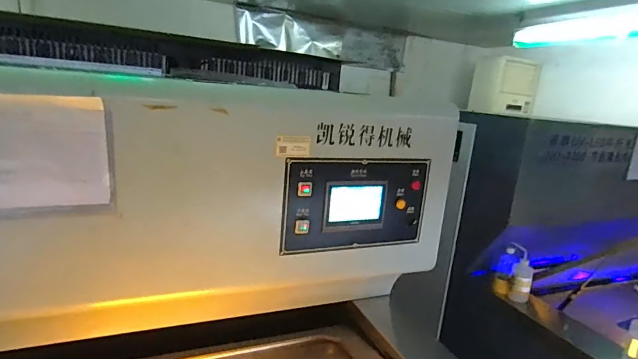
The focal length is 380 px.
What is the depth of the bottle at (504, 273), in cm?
148.8
